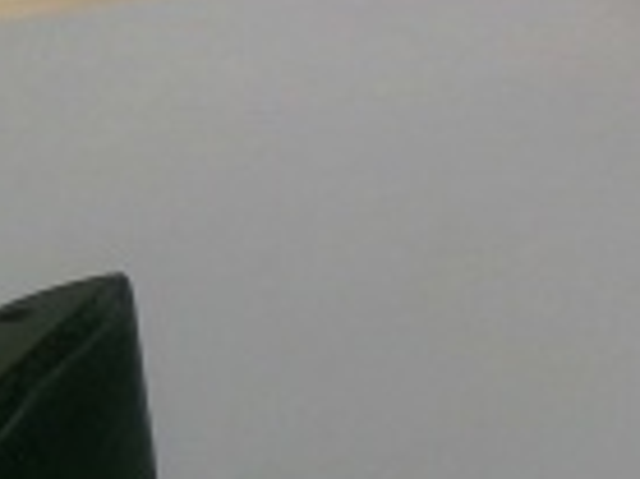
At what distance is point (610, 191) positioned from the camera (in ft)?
1.033

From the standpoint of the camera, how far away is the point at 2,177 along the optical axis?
0.338m

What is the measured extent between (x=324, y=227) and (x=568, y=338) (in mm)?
85

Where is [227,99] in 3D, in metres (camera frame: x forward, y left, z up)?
(0.378, 0.031, 0.051)

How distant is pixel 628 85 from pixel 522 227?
11.4 centimetres

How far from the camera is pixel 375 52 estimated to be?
40.9cm

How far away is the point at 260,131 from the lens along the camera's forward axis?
1.172ft

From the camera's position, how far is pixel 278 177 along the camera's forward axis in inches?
13.03

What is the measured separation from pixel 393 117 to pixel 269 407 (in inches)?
5.95

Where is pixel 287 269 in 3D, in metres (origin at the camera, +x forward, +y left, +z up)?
(0.289, 0.008, -0.008)

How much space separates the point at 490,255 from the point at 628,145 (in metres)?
0.087

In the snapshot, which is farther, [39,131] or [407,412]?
[39,131]

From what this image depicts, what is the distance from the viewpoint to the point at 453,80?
0.385 m

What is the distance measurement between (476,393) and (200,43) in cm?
23.0

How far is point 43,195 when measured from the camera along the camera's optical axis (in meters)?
0.328

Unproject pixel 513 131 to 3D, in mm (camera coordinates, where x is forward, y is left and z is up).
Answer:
(351, -69, 39)

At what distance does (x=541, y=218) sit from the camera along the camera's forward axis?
11.94 inches

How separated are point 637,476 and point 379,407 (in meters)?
0.063

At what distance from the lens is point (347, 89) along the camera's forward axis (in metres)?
0.383
